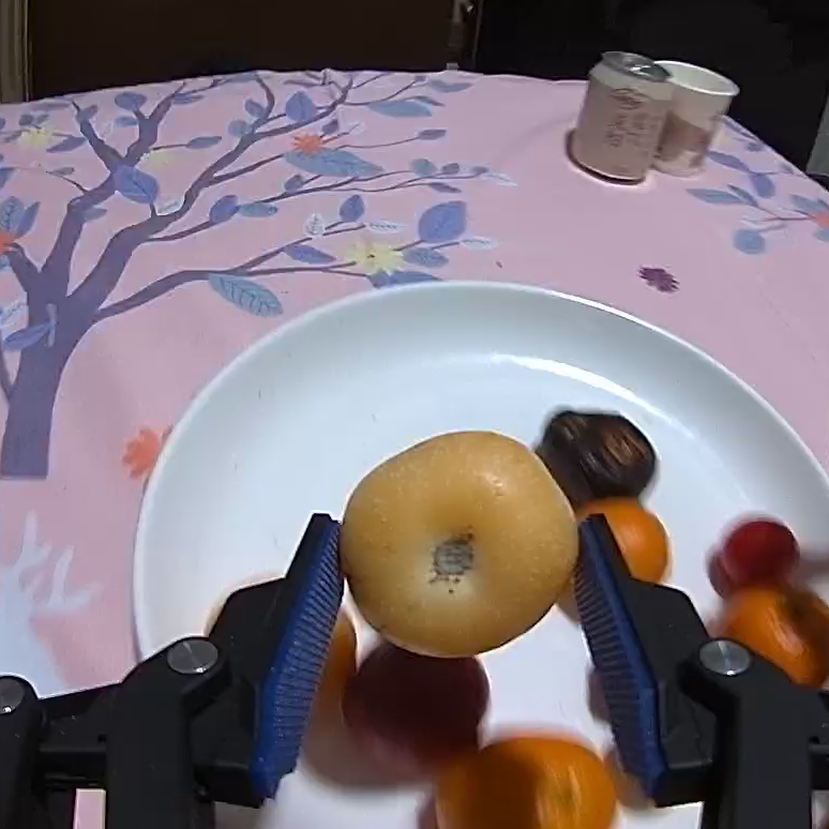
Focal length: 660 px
Would the small round red tomato @ (760, 552) have to move leftward in the picture to reach its centre?
=> yes
Counting sideways only, which of the small round red tomato @ (760, 552) or the large yellow-orange fruit @ (456, 537) sits farther from the left side of the frame?
=> the small round red tomato
If a lamp at the camera lit two equally pale objects, which would get less light, the round orange-yellow fruit @ (528, 808) or the small round red tomato @ (760, 552)?
=> the small round red tomato
